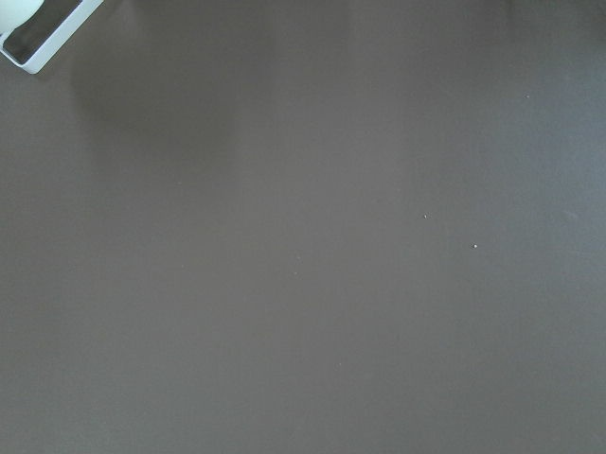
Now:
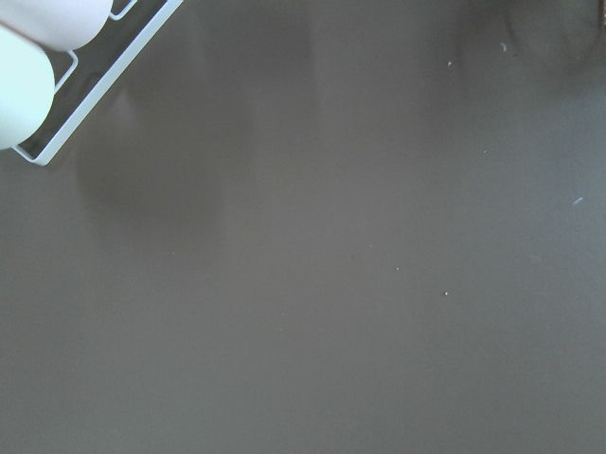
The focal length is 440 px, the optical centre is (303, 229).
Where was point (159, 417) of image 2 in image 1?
[156, 362]
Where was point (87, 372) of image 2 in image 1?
[77, 309]
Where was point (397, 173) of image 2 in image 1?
[432, 112]
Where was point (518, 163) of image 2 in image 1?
[562, 111]
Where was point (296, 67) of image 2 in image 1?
out of view
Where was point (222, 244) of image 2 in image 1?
[234, 177]
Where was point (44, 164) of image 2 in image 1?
[34, 71]
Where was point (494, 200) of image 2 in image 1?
[534, 150]
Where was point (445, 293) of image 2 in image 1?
[473, 246]
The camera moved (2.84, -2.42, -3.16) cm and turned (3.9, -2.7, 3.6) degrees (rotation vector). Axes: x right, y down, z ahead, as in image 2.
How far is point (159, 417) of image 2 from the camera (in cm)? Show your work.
Match in image 1: (156, 362)
Lens distortion: small
Without the rotation = (156, 362) rotated by (-3.9, 2.7, -3.6) degrees = (185, 402)
Parallax in x = 185 − 159 = 26 px
Pixels from centre = 185 − 303 = -118 px
Depth = (focal length × move right − pixels from centre × move ahead) / parallax = (440 × 2.84 − (-118) × (-3.16)) / 26 = (1249.6 − 372.88) / 26 = 876.72 / 26 = 33.7 cm
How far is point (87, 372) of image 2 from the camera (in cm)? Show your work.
Match in image 1: (77, 309)
Lens distortion: small
Without the rotation = (77, 309) rotated by (-3.9, 2.7, -3.6) degrees = (106, 352)
Parallax in y = 352 − 372 = -20 px
Pixels from centre = 352 − 229 = 123 px
Depth = (focal length × move down − pixels from centre × move ahead) / parallax = (440 × (-2.42) − 123 × (-3.16)) / (-20) = (-1064.8 − (-388.68)) / (-20) = -676.12 / (-20) = 33.8 cm
